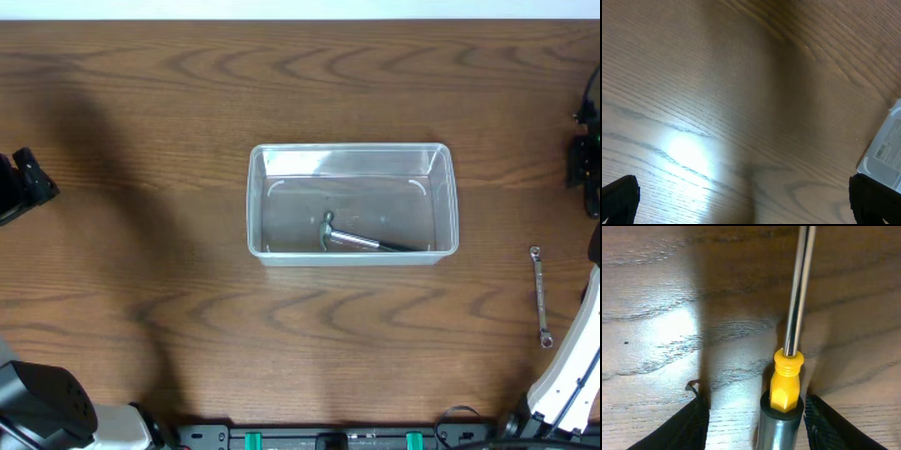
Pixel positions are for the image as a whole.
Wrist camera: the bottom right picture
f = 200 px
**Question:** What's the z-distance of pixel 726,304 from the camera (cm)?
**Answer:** 7.1

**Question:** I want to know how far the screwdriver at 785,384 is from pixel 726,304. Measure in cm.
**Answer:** 3.6

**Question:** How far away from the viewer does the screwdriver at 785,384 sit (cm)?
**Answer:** 7.3

